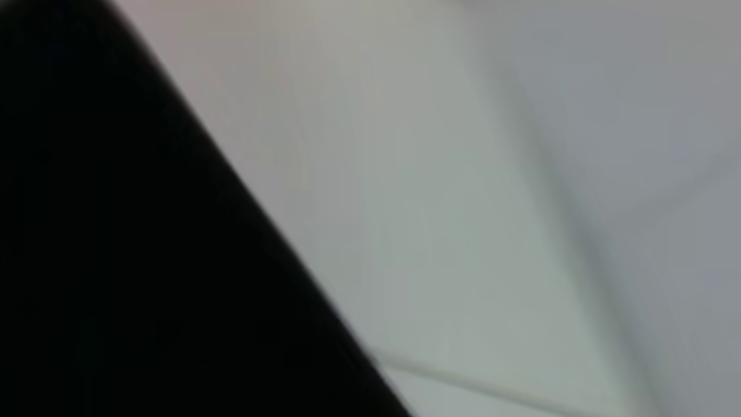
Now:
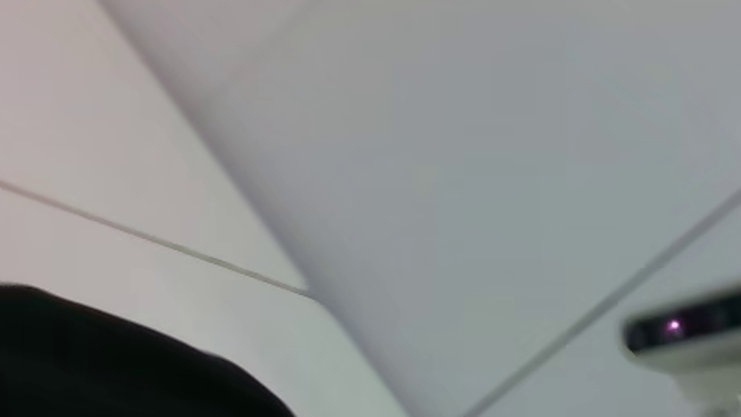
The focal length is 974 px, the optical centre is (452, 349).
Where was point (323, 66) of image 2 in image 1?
[649, 214]
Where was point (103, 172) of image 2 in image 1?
[452, 328]
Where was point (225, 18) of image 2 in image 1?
[567, 158]
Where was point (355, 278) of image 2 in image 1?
[648, 414]
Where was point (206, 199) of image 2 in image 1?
[527, 335]
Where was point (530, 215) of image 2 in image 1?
out of view
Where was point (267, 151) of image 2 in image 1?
[584, 283]
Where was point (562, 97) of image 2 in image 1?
out of view
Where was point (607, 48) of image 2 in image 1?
out of view
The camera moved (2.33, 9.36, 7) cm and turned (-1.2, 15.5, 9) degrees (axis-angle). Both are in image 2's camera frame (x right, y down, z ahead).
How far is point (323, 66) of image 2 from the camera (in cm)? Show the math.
In image 1: (649, 214)
Lens distortion: small
With the camera's turn undone = (649, 214) rotated by (1.2, -15.5, -9) degrees = (359, 187)
Shift in y = 187 - 66 = 121 px
Pixels from centre = 187 - 349 = -162 px
Depth = (focal length × move down - pixels from centre × move ahead) / shift = (974 × 9.36 - (-162) × 7) / 121 = (9116.64 - (-1134)) / 121 = 10250.64 / 121 = 84.7 cm
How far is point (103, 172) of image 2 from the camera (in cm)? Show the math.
In image 1: (452, 328)
Lens distortion: small
With the camera's turn undone = (452, 328) rotated by (1.2, -15.5, -9) degrees = (178, 328)
Shift in y = 328 - 172 = 156 px
Pixels from centre = 328 - 349 = -21 px
Depth = (focal length × move down - pixels from centre × move ahead) / shift = (974 × 9.36 - (-21) × 7) / 156 = (9116.64 - (-147)) / 156 = 9263.64 / 156 = 59.4 cm
